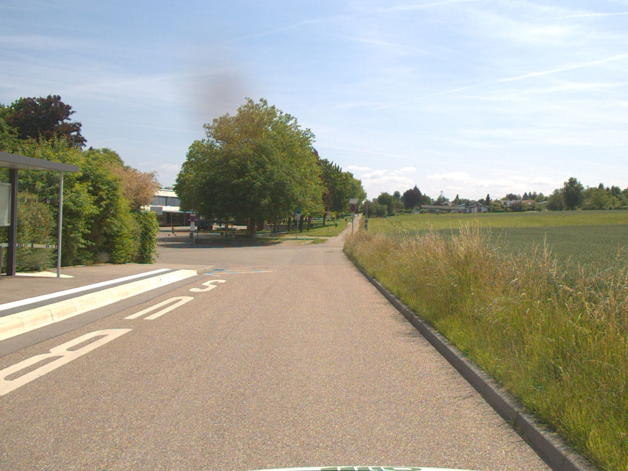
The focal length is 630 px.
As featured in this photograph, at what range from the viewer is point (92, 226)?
21546 millimetres

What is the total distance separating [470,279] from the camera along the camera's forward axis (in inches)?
389

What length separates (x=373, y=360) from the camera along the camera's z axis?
758 centimetres

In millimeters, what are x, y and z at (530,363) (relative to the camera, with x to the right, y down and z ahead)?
(2005, 1131, 5801)

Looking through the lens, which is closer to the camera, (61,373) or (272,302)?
(61,373)

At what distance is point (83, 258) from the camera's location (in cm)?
2126

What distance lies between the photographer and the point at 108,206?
2182cm

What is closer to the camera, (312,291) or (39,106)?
(312,291)

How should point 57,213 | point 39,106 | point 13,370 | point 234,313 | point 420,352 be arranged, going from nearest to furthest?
point 13,370 → point 420,352 → point 234,313 → point 57,213 → point 39,106

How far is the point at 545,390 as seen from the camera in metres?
5.13

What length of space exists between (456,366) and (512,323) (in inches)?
30.9

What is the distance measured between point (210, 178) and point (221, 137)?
13683 mm

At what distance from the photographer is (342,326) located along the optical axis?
33.9 ft

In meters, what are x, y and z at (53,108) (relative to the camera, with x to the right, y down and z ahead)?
(-24.34, -11.32, 60.07)

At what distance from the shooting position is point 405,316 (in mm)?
11541

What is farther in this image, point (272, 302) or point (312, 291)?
point (312, 291)

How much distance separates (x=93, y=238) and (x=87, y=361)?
51.9 feet

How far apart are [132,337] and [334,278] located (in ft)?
39.9

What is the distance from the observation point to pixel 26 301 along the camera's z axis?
36.9 ft

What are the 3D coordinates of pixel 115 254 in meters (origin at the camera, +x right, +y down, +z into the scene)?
(-7.42, 0.66, 24.07)

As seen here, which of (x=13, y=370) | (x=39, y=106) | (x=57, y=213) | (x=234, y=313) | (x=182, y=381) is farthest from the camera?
(x=39, y=106)

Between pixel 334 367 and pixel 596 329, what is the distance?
2.95m

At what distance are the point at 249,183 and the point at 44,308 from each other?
55977 mm
